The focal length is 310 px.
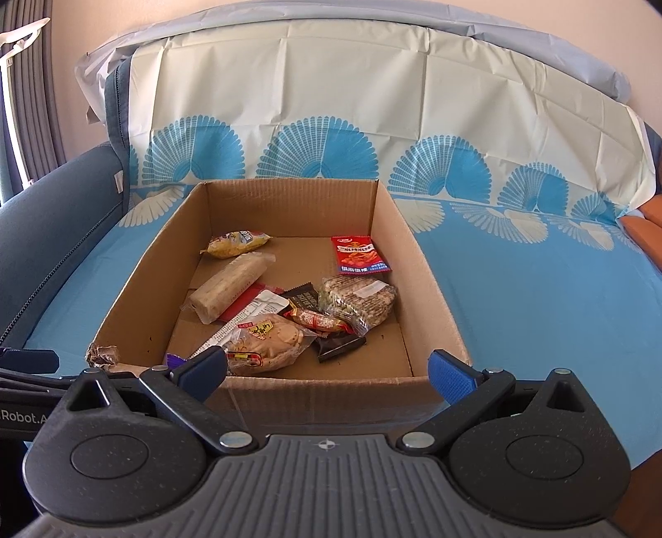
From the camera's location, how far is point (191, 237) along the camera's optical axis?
40.0cm

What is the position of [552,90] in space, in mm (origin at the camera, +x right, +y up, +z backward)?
(615, 511, -554)

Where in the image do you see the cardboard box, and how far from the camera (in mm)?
(290, 215), 475 mm

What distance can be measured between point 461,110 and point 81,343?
2.836 feet

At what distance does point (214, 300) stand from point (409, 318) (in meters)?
0.216

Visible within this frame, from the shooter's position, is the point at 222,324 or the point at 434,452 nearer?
the point at 434,452

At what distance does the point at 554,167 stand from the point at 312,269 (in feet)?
2.423

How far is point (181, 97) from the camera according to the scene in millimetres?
564

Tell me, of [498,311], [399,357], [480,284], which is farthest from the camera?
[480,284]

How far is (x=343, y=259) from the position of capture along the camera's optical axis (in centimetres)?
41.3

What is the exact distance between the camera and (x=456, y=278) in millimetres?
466

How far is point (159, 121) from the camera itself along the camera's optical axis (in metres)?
0.572

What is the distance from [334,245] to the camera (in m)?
0.463

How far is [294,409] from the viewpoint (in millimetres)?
169

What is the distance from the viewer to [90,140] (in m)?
0.760

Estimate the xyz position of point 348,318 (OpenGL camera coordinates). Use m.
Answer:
(0.022, -0.042, -0.320)

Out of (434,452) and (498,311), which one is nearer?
(434,452)

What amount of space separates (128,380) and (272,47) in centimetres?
71.0
